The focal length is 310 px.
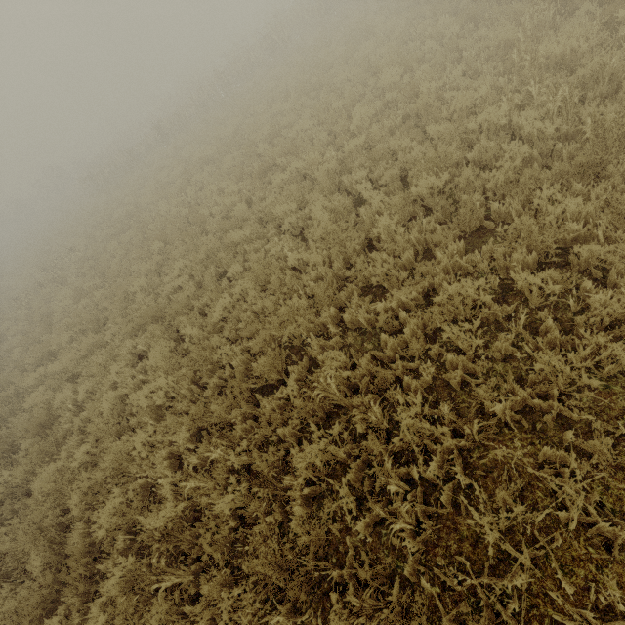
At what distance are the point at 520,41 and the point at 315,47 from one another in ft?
43.4

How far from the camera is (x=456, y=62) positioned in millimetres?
8703

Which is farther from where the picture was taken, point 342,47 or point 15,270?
point 15,270

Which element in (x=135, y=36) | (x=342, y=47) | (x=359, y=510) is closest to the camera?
(x=359, y=510)

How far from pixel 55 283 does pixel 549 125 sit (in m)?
18.4

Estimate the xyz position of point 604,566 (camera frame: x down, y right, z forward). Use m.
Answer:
(2.00, 2.29, 2.45)

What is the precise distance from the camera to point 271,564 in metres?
3.32

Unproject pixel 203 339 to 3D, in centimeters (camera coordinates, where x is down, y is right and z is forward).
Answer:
(56, -227, 652)

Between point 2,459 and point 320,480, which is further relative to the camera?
point 2,459

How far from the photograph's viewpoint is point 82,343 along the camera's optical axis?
8461 mm

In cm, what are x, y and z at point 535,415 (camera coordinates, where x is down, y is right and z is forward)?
(107, 231, 323)

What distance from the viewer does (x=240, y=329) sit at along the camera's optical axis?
625 cm

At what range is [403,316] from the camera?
4.43m

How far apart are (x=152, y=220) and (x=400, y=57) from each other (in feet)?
36.9

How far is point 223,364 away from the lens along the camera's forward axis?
604cm

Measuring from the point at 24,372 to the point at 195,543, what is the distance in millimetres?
10007

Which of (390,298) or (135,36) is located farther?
(135,36)

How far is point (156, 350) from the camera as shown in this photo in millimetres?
6383

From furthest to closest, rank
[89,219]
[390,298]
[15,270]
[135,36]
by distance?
[135,36] → [15,270] → [89,219] → [390,298]

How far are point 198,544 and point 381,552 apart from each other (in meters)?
2.36

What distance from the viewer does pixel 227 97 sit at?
908 inches

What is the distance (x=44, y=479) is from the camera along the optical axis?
5.69 meters

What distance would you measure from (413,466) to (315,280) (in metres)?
3.56
